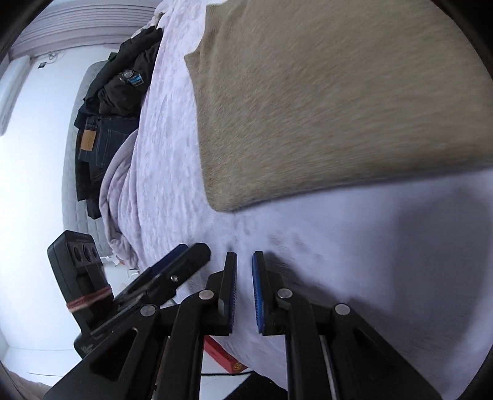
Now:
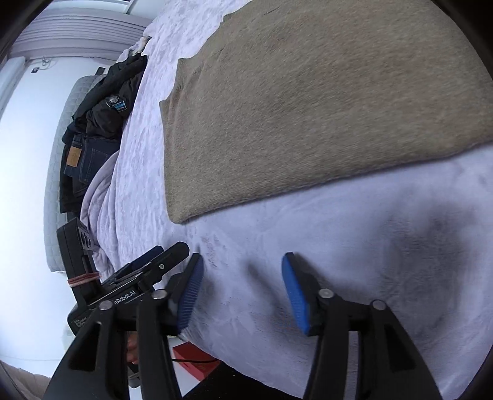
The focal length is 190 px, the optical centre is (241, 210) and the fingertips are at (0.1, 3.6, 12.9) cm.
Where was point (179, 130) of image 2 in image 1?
[221, 74]
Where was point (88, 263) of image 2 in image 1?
[88, 282]
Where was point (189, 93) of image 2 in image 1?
[231, 31]
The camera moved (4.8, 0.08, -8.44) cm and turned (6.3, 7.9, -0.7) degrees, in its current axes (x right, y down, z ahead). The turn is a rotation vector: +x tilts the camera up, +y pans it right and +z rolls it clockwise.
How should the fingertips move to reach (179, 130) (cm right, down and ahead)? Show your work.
Same point in image 1: (221, 74)
Lens distortion: too large to triangulate
Depth ≈ 24.7 cm
Right of the camera ≈ -9.0 cm
Down from the camera ≈ -11.6 cm
From the fingertips = (right, down, depth) - fingertips = (-9.0, -11.6, 24.7) - (0.1, 3.6, 12.9) = (-9.1, -15.2, 11.8) cm
Would the fingertips close on that exact spot? no
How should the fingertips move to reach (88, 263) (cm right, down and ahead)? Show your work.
Same point in image 1: (88, 282)
Lens distortion: large, but it has little effect on this depth
With the camera's turn undone = (88, 282) rotated by (-6.3, -7.9, 0.7) degrees = (27, 317)
Parallax in x = 27 - 88 = -61 px
Pixels from centre = 27 - 241 = -214 px
Depth = (focal length · move right - pixels from centre · move ahead) / parallax = (190 · 4.8 - (-214) · (-8.44)) / (-61) = (912 - 1806.16) / (-61) = -894.16 / (-61) = 14.7 cm
Right of the camera ≈ -16.4 cm
Down from the camera ≈ 5.7 cm
From the fingertips = (right, down, depth) - fingertips = (-16.4, 5.7, 14.7) - (0.1, 3.6, 12.9) = (-16.5, 2.1, 1.8) cm
Would the fingertips close on that exact spot? no
